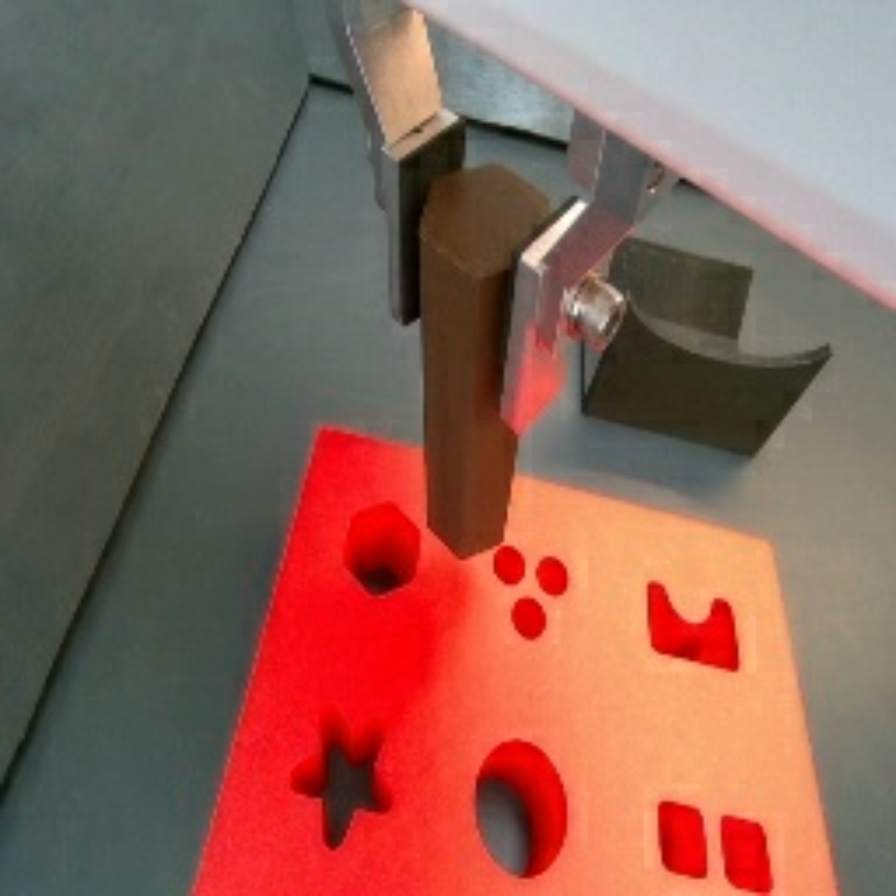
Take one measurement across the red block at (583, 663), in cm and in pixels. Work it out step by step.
Real size ≈ 23.3 cm
Opposite edges: (257, 663), (792, 663)
Apparent size = 792 - 257 = 535 px
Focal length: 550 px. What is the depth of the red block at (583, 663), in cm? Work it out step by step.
Depth = focal length × real size / apparent size = 550 × 23.3 / 535 = 24.0 cm
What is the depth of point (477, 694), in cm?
22.1
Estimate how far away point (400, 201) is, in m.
0.131
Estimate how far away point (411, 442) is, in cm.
33.3
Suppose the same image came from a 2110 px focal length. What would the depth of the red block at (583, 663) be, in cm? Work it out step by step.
Depth = focal length × real size / apparent size = 2110 × 23.3 / 535 = 91.9 cm
